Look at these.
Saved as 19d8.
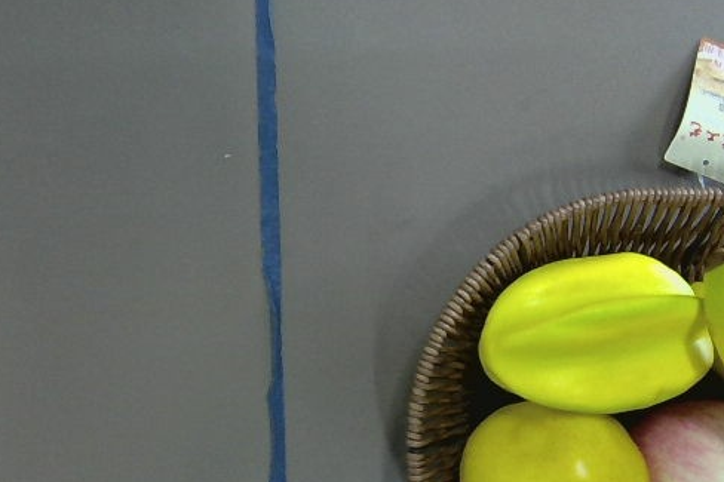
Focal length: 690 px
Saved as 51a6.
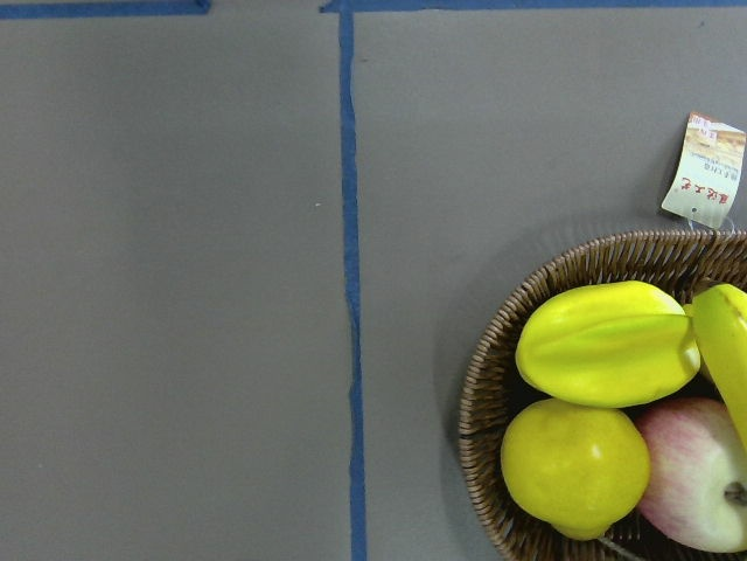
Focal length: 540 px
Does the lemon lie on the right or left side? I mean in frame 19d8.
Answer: right
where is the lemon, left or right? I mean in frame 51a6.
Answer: right
